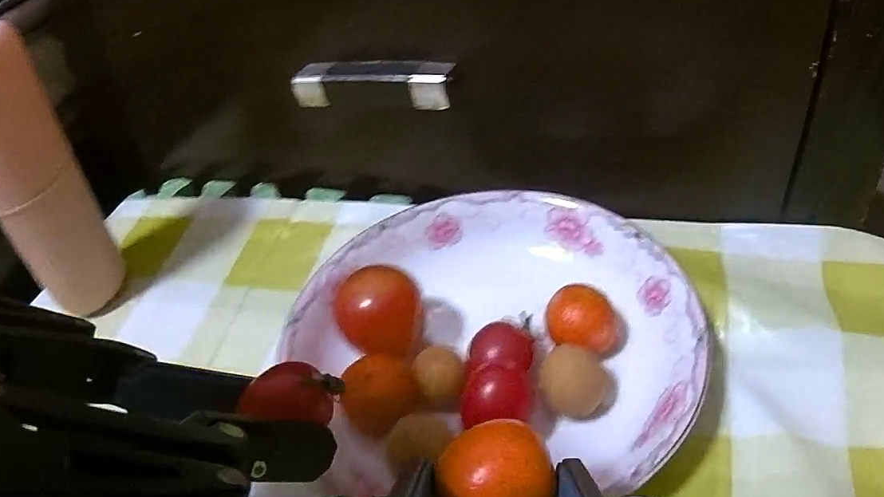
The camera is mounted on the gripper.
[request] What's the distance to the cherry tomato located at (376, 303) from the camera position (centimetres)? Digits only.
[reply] 24.6
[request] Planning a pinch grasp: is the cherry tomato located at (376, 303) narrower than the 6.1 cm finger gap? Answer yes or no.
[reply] Yes
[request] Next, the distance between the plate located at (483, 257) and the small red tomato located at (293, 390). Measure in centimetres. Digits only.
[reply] 14.7
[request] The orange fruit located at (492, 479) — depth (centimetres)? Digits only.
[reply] 13.2
